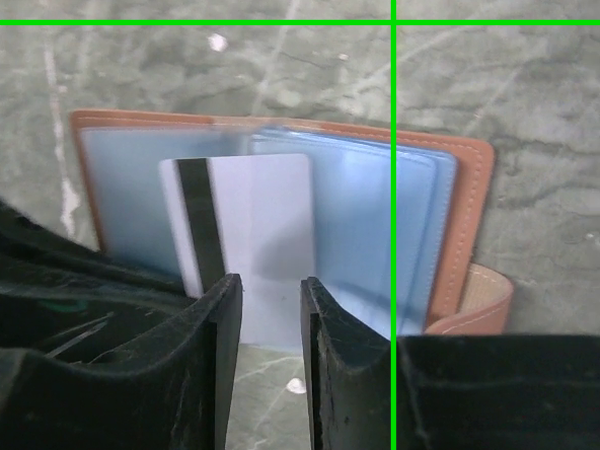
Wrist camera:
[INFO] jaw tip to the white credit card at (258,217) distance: 1.0 in
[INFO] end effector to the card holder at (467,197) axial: 0.4 in
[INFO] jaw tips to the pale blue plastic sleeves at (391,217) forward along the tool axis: 0.5 in
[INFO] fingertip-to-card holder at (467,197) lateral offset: right 2.5 in
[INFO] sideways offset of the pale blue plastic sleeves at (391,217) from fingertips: right 1.6 in
